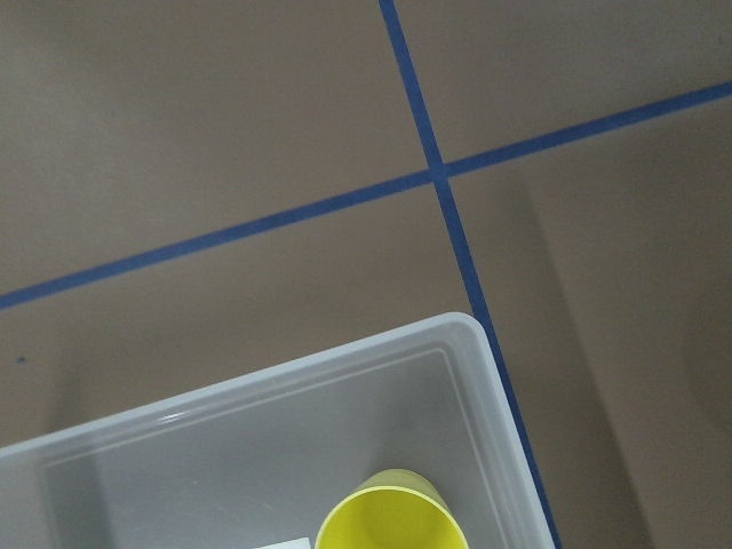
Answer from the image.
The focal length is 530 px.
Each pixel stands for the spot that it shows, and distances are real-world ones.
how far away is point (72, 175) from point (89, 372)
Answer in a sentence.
It's about 0.143 m.
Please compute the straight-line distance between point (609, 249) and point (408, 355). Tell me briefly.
Roughly 0.147 m.
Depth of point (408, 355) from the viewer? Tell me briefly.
Close to 0.347 m.
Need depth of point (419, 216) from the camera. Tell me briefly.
About 0.360 m from the camera.
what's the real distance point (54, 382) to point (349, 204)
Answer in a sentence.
It's about 0.240 m.
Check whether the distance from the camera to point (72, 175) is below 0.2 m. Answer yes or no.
No.
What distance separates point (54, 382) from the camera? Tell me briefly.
Around 0.370 m.
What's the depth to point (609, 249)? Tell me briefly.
0.346 m from the camera.
